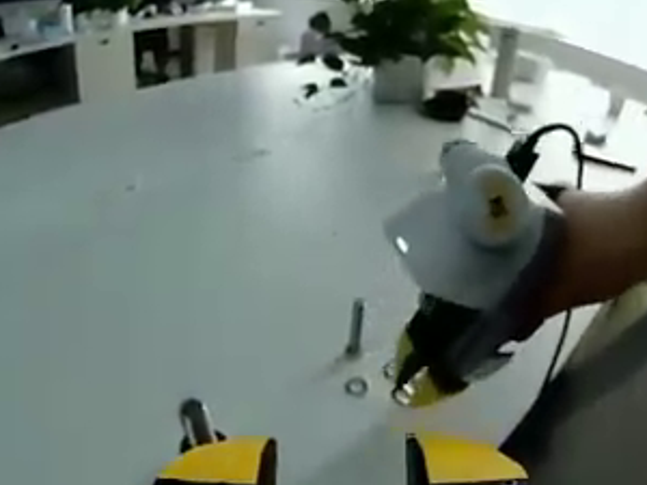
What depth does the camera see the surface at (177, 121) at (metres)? Approximately 0.899 m.
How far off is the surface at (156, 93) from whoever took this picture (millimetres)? The camera is 1095 mm from the surface at (156, 93).
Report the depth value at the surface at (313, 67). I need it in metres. The surface at (313, 67) sits about 1.374 m away.
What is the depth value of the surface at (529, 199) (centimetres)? Approximately 19.0 cm.
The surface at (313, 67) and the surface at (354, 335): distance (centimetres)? About 117.4 cm, straight-line.
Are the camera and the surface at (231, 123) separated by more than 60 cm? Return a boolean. true
